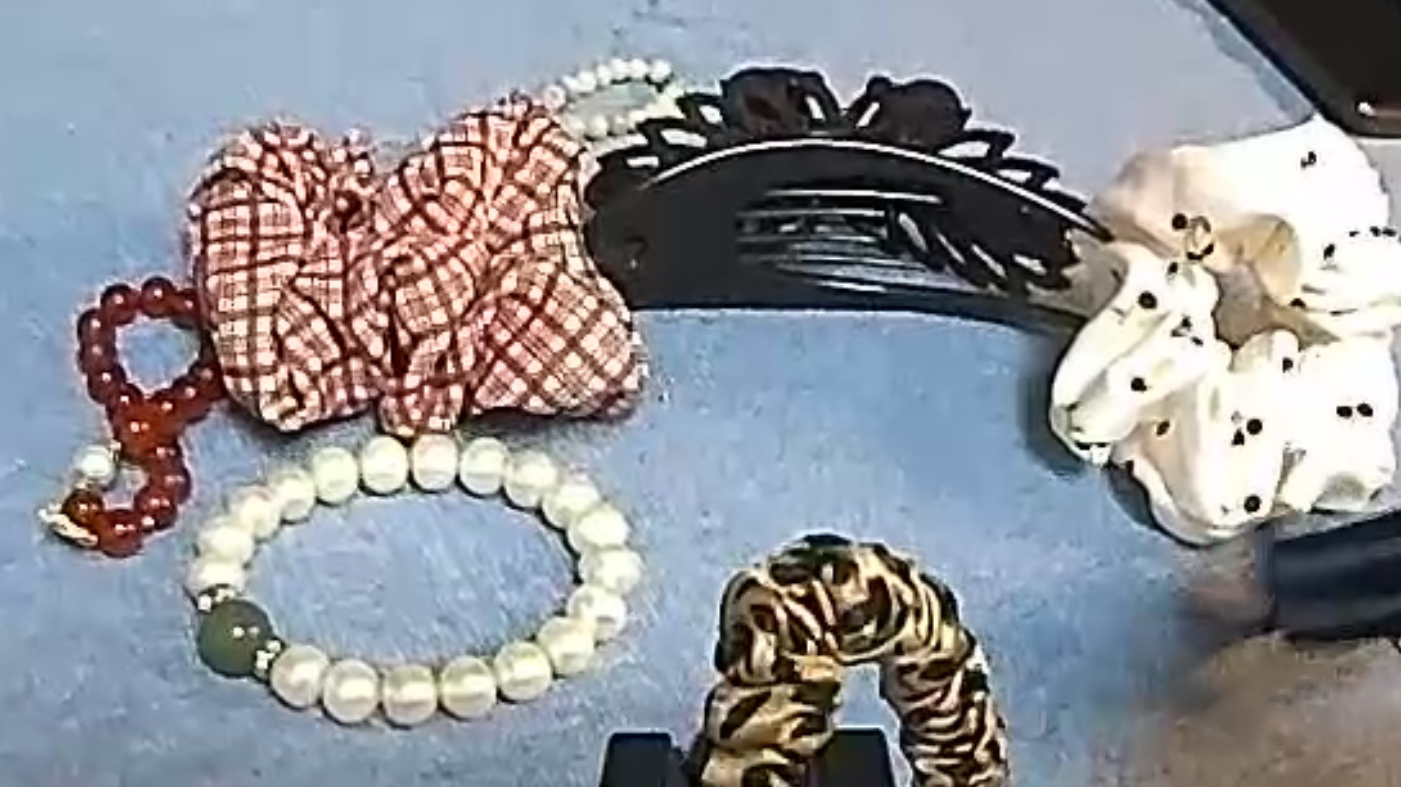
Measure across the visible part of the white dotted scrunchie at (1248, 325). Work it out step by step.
Real size ≈ 8.2 cm
Edges: (1198, 544), (1293, 127)
Size in pixels = √((1293 − 1198)² + (544 − 127)²) = 428 px
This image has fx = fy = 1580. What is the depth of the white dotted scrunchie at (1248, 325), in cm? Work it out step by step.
Distance from the camera = focal length × real size ÷ size in pixels = 1580 × 8.2 ÷ 428 = 30.3 cm
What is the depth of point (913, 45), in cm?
43.6
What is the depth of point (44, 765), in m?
0.218
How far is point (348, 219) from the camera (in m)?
0.289
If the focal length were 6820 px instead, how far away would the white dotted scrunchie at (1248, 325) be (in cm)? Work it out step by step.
Distance from the camera = focal length × real size ÷ size in pixels = 6820 × 8.2 ÷ 428 = 130.7 cm
